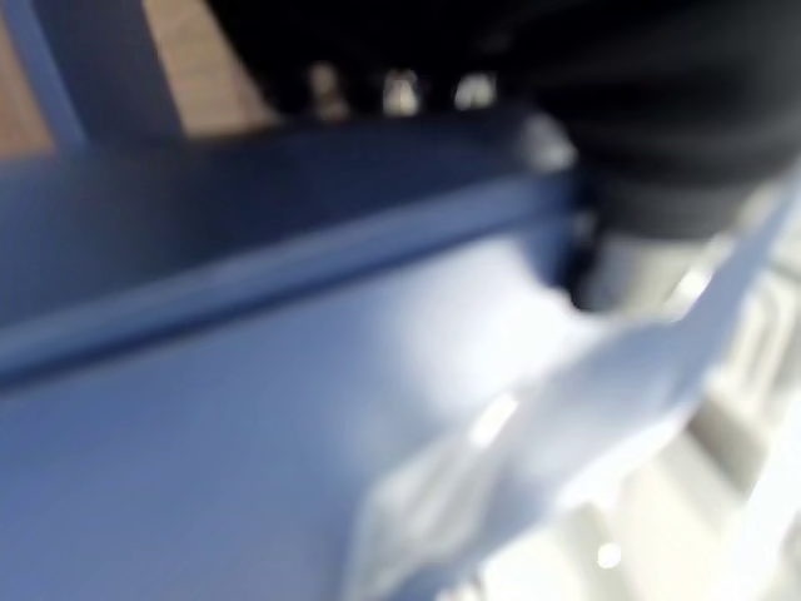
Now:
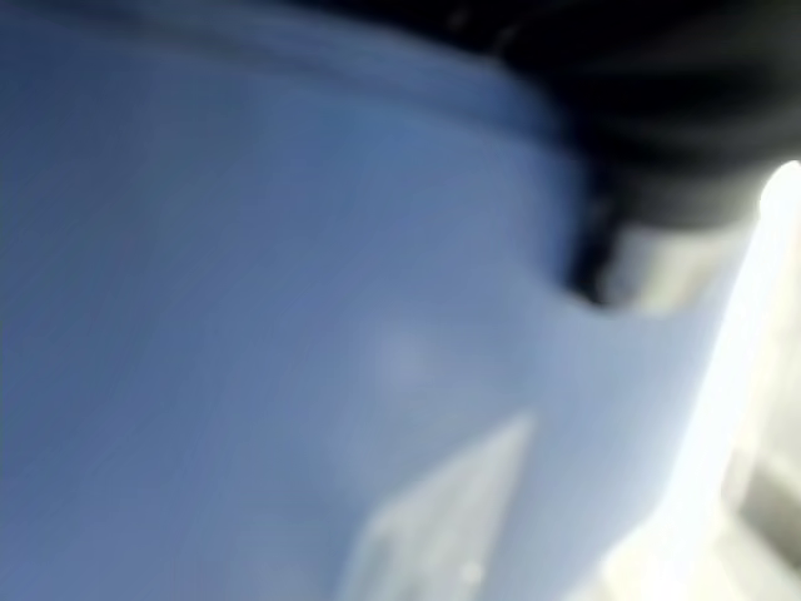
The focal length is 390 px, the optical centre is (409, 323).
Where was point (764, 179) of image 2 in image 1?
moved
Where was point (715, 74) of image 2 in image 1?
on the gripper
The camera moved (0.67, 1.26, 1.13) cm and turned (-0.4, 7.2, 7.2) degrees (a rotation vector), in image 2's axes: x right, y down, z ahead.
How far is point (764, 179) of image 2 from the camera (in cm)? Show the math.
Match in image 1: it moved, so can't triangulate
Depth by eye ≈ 7.2 cm
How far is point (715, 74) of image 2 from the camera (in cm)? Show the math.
Match in image 1: it moves with the camera, so can't triangulate
Depth by eye ≈ 6.0 cm
